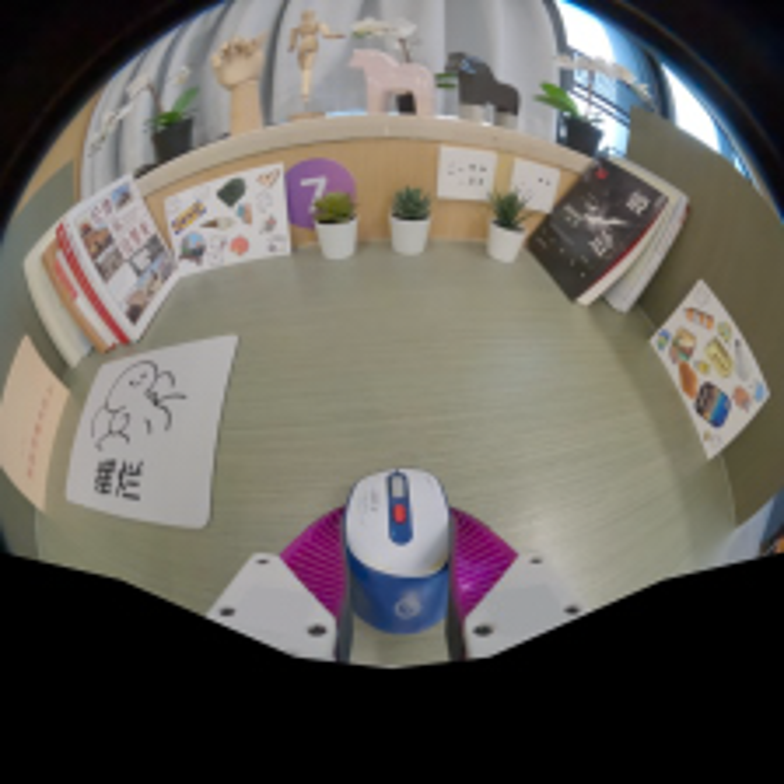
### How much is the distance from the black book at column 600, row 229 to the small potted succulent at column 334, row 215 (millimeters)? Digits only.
384

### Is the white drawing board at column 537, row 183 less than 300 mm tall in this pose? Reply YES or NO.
YES.

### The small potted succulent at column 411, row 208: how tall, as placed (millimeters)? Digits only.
92

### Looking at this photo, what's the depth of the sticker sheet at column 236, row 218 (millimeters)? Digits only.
360

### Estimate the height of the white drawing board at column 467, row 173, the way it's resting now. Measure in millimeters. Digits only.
158

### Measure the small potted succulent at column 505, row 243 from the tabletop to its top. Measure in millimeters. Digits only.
102

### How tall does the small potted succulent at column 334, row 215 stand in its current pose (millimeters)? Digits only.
88

